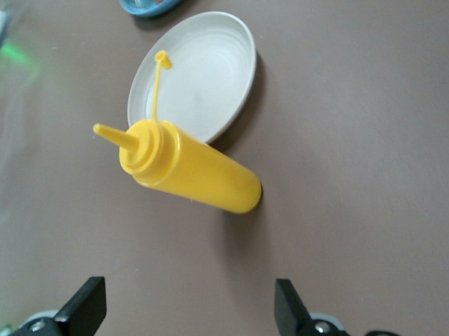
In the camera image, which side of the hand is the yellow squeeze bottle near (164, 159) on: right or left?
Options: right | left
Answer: left
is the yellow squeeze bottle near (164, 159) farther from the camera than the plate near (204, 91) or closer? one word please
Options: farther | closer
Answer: closer
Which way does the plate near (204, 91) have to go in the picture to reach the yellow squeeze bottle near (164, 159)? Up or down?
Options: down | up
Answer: down
